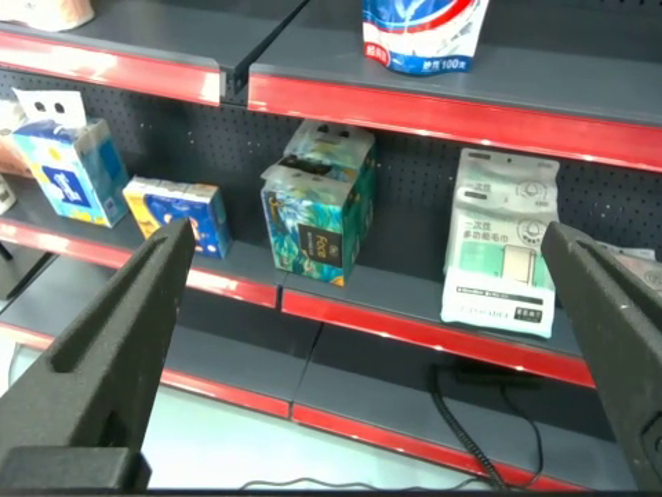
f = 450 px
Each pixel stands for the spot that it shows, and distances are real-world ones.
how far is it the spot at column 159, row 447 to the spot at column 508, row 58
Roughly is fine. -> Around 1.07 meters, point to point.
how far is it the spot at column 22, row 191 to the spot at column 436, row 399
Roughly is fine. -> Around 0.99 meters, point to point.
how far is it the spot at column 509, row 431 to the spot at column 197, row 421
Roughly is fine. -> Around 0.72 meters, point to point.
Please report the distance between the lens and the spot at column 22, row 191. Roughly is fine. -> 0.95 meters, roughly.
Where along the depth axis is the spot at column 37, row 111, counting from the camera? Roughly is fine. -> About 0.78 meters.
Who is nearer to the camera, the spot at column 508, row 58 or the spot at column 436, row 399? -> That's the spot at column 508, row 58.
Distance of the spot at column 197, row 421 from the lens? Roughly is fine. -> 1.10 meters, roughly.
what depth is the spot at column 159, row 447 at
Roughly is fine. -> Looks like 1.06 meters.
